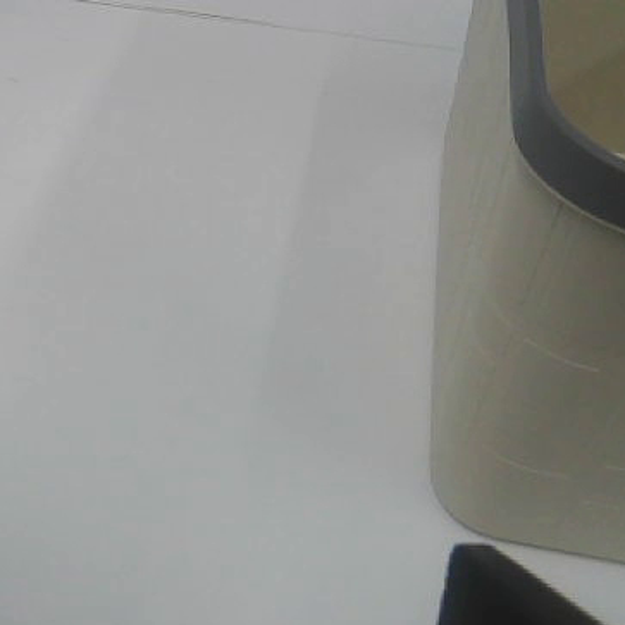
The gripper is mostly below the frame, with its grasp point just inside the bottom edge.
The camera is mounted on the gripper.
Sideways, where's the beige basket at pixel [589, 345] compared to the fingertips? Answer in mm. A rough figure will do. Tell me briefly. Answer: Looks like 130 mm to the right.
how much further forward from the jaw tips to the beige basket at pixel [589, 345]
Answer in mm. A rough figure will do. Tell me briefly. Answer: Roughly 160 mm ahead of the tips.
